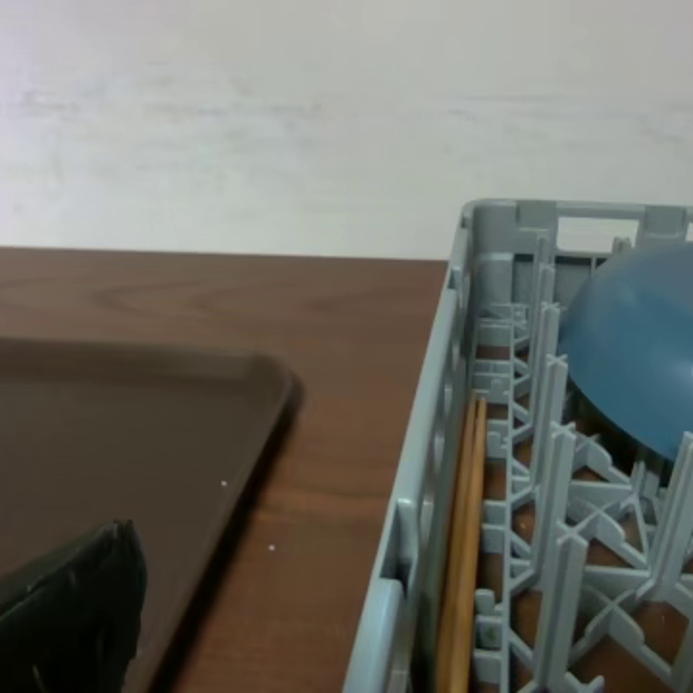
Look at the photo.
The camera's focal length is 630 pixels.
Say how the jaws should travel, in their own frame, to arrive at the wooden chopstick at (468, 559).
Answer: right 0.012 m / down 0.125 m / forward 0.135 m
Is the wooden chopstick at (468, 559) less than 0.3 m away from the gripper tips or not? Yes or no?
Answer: yes
